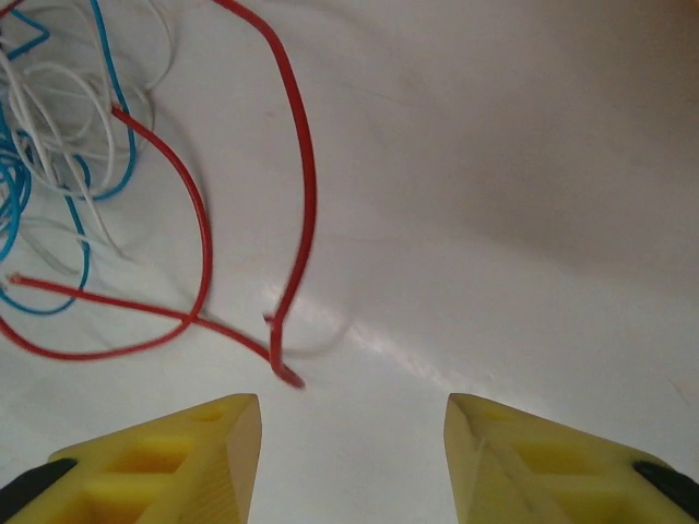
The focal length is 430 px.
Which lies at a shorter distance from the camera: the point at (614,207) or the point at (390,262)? The point at (614,207).
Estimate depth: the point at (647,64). 10.4 centimeters.
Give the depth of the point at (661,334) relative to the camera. 11.9 centimeters.
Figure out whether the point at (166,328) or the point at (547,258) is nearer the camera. The point at (547,258).
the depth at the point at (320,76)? 13.1 centimeters.
